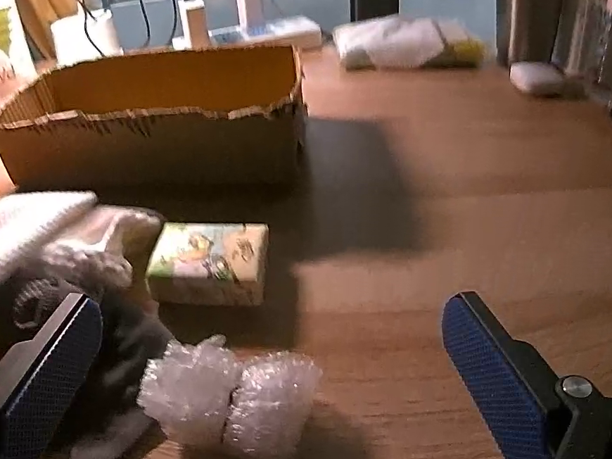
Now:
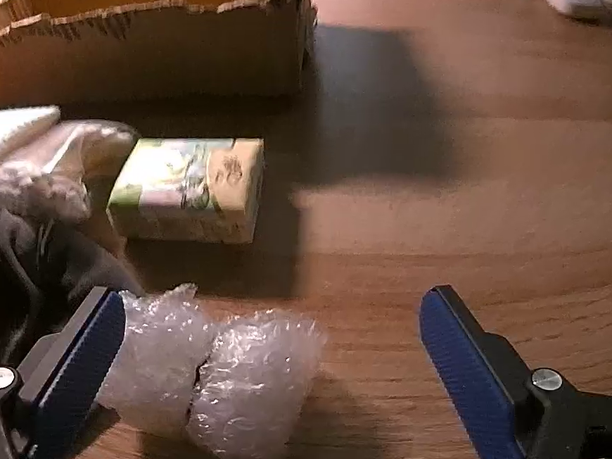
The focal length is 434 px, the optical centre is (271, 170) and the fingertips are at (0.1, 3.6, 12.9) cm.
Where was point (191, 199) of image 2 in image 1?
[215, 272]
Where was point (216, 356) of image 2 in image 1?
[244, 384]
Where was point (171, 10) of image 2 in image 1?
[190, 115]
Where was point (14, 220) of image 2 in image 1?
[71, 287]
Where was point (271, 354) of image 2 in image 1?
[284, 381]
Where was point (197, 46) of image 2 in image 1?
[210, 145]
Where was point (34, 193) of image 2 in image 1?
[89, 266]
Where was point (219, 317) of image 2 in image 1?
[244, 358]
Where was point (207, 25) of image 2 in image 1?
[220, 129]
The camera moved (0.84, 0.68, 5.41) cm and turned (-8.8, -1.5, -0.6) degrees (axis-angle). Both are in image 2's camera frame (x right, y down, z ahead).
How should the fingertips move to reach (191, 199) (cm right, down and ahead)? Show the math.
In image 1: (215, 272)
Lens distortion: small
Without the rotation = (215, 272) rotated by (8.8, 1.5, 0.6) degrees = (227, 203)
Disparity in x = 227 - 191 = 36 px
Pixels from centre = 227 - 271 = -44 px
Depth = (focal length · move right - pixels from centre · move ahead) / disparity = (434 · 0.84 - (-44) · 5.41) / 36 = (364.56 - (-238.04)) / 36 = 602.6 / 36 = 16.7 cm
Right of the camera = (x - centre x) · depth / focal length = (191 - 271) · 16.7 / 434 = -3.1 cm
Down from the camera = (y - centre y) · depth / focal length = (199 - 170) · 16.7 / 434 = 1.1 cm
From the fingertips = (right, down, depth) - fingertips = (-3.1, 1.1, 16.7) - (0.1, 3.6, 12.9) = (-3.2, -2.5, 3.8) cm
Between the fingers? no
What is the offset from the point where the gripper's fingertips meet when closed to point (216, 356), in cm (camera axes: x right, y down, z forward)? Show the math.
In image 1: (244, 384)
Lens distortion: too large to triangulate
Depth by eye ≈ 11.7 cm
Right of the camera ≈ -1.6 cm
Down from the camera ≈ 5.4 cm
From the fingertips = (right, down, depth) - fingertips = (-1.6, 5.4, 11.7) - (0.1, 3.6, 12.9) = (-1.7, 1.8, -1.2) cm
Between the fingers? maybe
